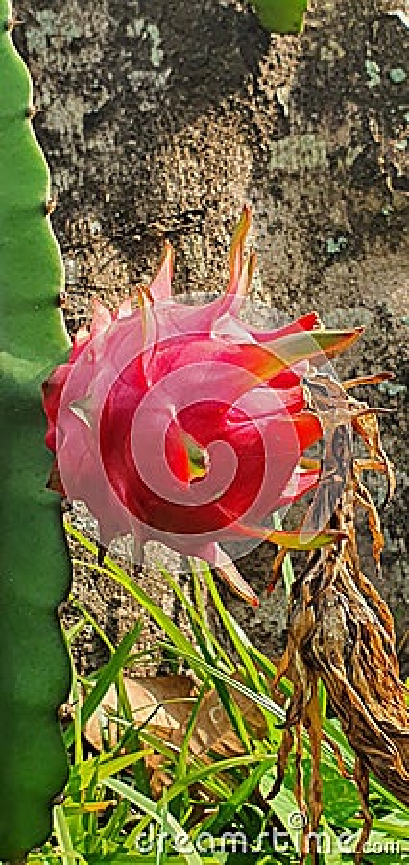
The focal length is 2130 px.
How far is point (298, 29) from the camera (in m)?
0.951
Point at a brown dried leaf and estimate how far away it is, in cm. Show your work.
Location: (173, 714)
Edge pixels: (98, 708), (264, 721)
Span in the image = sqrt((264 - 98)**2 + (721 - 708)**2) = 167 px
Actual span ~ 7.0 cm
Distance = focal length * actual span / span in the image = 2130 * 7.0 / 167 = 89.3 cm
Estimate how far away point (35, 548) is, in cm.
60.7
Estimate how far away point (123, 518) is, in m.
0.564
